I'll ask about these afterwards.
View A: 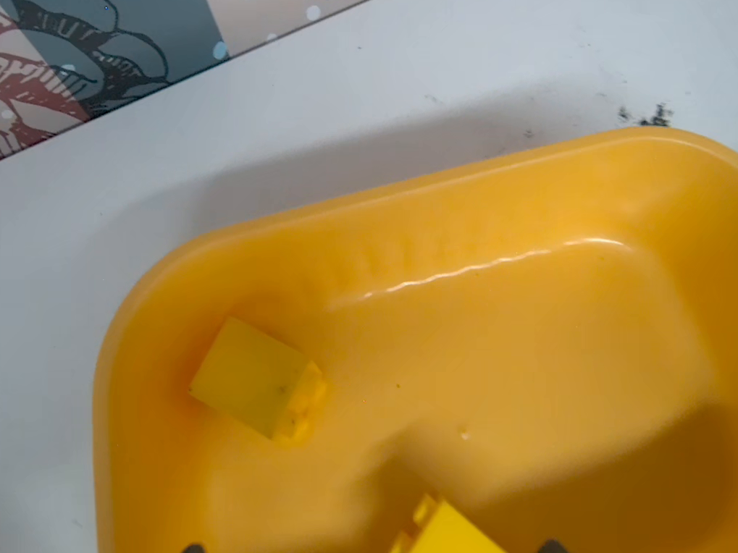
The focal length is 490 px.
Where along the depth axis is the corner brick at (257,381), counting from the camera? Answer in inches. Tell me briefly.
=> About 7.4 inches from the camera.
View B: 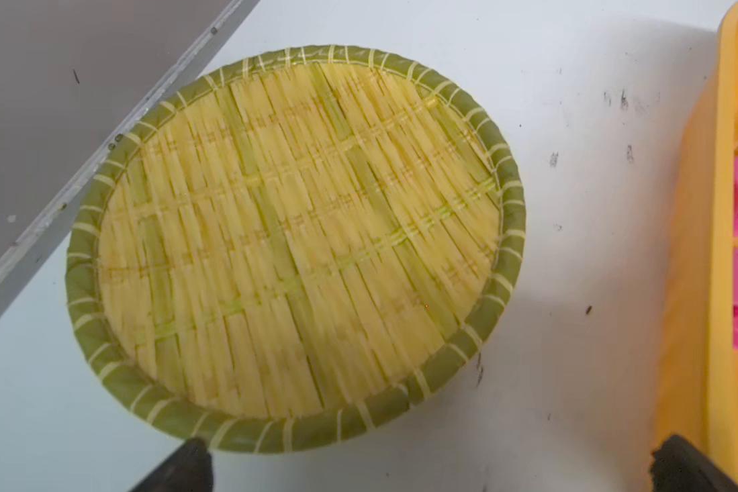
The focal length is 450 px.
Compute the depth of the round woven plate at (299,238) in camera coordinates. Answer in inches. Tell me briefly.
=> 7.6 inches.
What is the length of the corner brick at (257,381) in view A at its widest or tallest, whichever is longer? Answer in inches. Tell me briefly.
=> 1.7 inches or so.
